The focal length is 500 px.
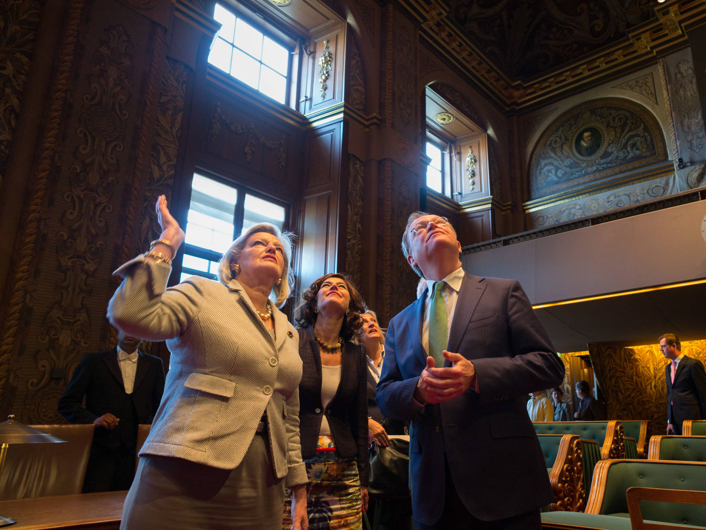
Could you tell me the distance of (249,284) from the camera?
5.36 ft

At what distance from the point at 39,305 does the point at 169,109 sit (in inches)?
93.4

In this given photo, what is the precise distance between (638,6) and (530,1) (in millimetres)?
2056

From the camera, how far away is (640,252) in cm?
685

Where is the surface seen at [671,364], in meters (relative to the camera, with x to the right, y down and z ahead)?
(3.65, 1.13, 5.59)

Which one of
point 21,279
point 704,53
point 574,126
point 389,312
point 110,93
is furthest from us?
point 574,126

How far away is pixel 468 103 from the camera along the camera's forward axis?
33.8ft

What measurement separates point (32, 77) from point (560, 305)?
23.2 feet

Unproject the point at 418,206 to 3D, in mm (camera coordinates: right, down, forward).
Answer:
(1067, -958, 8047)

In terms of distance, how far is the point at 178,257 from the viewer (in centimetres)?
509

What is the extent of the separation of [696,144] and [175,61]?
840 cm

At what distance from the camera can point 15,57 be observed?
4228 mm

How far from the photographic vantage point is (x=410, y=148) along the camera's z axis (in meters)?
8.09

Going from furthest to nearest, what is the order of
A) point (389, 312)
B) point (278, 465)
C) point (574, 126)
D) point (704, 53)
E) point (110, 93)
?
1. point (574, 126)
2. point (704, 53)
3. point (389, 312)
4. point (110, 93)
5. point (278, 465)

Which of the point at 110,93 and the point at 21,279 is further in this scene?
the point at 110,93

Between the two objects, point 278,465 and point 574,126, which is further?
point 574,126

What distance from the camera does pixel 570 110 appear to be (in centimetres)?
1066

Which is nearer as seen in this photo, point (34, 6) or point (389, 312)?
point (34, 6)

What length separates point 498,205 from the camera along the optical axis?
407 inches

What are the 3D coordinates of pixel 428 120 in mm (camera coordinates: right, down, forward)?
(1576, -3019, 10317)

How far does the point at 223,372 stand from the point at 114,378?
102 inches

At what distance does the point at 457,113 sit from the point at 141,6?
21.6 feet

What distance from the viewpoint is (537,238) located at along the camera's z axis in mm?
8102
